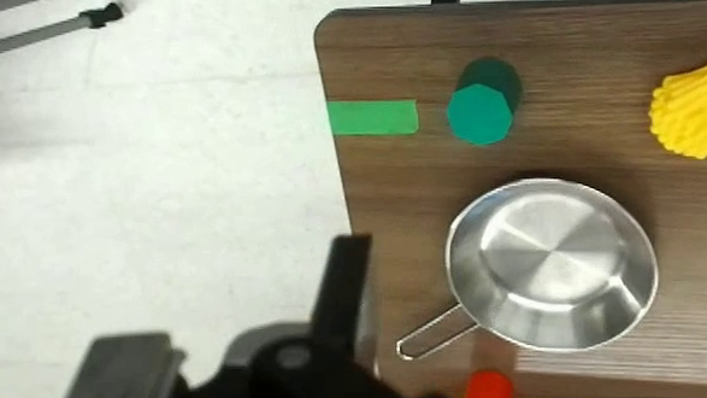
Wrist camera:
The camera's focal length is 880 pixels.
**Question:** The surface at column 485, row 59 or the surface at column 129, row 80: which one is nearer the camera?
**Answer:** the surface at column 485, row 59

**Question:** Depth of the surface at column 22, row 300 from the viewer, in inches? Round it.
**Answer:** 75 inches

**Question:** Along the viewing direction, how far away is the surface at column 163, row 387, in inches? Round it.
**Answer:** 4 inches

